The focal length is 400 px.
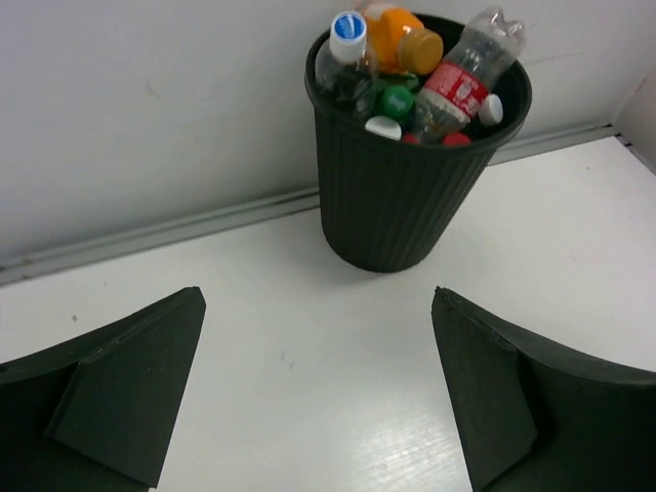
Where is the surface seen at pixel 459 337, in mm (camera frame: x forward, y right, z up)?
(116, 37, -27)

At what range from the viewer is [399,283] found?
1.926 ft

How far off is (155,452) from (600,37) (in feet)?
2.811

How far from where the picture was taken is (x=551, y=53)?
0.664 m

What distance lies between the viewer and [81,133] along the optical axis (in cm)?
50.2

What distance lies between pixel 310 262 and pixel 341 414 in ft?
0.713

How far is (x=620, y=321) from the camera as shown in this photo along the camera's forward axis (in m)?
0.570

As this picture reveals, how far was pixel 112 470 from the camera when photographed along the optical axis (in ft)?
0.294

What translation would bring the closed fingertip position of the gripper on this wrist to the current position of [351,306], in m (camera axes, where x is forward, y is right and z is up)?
(0.412, 0.033, -0.066)

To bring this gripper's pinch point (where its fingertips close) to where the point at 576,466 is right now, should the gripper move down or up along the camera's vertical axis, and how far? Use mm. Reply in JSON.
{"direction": "down", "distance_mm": 18}

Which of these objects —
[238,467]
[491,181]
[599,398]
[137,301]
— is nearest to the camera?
[599,398]

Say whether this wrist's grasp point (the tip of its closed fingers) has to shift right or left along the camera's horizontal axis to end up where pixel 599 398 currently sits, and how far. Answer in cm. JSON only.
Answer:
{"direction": "right", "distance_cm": 4.4}

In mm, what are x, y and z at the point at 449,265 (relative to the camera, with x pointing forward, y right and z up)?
(608, 178, -30)

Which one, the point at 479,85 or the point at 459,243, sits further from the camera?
the point at 459,243

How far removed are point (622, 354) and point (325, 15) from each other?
0.574 meters

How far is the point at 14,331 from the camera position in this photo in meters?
0.518

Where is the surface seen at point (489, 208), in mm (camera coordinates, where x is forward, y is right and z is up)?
(675, 266, 64)

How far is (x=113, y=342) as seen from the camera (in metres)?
0.091

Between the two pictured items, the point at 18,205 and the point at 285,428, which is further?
the point at 18,205

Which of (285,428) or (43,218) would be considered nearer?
(285,428)

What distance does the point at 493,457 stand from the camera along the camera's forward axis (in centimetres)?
9.3

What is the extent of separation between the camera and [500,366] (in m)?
0.089

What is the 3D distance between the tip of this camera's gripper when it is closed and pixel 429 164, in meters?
0.268

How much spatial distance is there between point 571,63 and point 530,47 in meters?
0.118

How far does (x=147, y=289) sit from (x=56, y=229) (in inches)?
7.31

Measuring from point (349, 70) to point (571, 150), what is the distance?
0.605 meters

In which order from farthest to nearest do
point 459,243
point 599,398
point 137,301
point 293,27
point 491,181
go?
point 491,181 > point 459,243 > point 137,301 > point 293,27 > point 599,398
